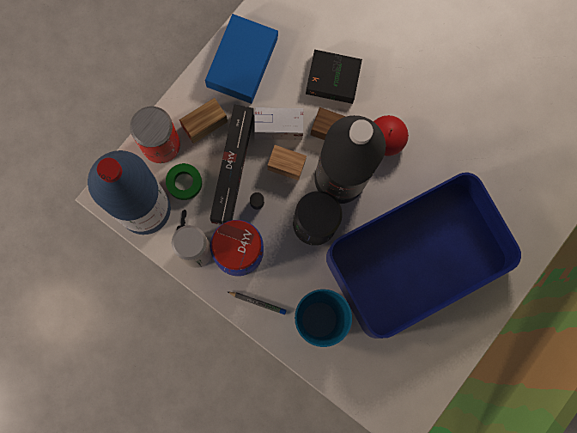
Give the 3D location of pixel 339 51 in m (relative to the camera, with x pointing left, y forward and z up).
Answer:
(-0.090, 1.394, 0.290)

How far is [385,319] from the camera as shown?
1.319 meters

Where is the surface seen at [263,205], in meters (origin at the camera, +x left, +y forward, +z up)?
(0.043, 1.341, 0.018)

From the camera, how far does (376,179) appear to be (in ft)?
4.461

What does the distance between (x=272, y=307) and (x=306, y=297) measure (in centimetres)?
9.7

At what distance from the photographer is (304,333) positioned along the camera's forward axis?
1252mm

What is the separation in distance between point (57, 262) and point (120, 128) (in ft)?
1.371

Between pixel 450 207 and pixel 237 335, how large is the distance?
3.300 feet

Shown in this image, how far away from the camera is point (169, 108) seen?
53.89 inches

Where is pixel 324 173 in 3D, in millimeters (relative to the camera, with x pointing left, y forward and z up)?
(-55, 1211, 66)

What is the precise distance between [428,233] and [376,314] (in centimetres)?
16.6

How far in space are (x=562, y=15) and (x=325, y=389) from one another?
2.578 ft

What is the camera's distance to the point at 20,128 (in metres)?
2.274

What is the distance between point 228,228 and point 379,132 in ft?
0.952

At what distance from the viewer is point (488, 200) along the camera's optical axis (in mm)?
1285

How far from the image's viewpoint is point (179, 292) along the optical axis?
221.3 centimetres

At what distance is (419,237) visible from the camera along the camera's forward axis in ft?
4.405

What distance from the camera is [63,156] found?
2265 millimetres
